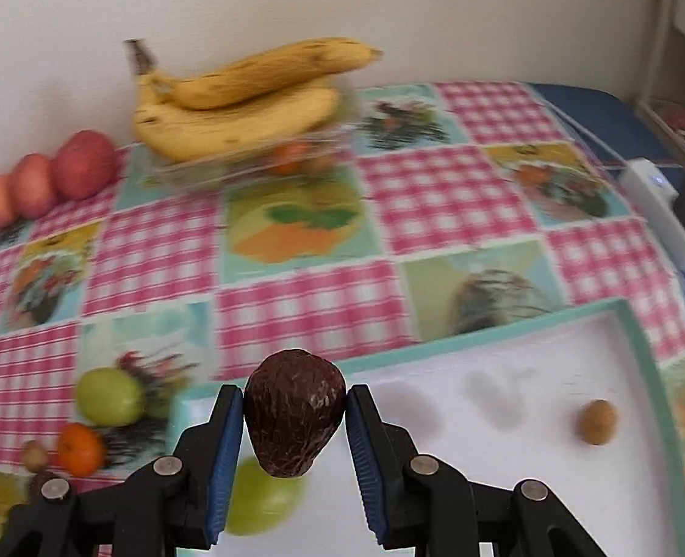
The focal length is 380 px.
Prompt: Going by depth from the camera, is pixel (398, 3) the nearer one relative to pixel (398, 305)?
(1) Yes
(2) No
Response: (2) No

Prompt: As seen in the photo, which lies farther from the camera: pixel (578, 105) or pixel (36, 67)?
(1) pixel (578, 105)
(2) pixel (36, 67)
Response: (1) pixel (578, 105)

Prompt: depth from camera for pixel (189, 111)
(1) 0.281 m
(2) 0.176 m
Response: (1) 0.281 m

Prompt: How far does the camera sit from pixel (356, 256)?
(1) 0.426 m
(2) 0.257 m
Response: (2) 0.257 m

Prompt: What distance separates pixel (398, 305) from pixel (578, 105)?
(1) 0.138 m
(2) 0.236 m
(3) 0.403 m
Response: (3) 0.403 m

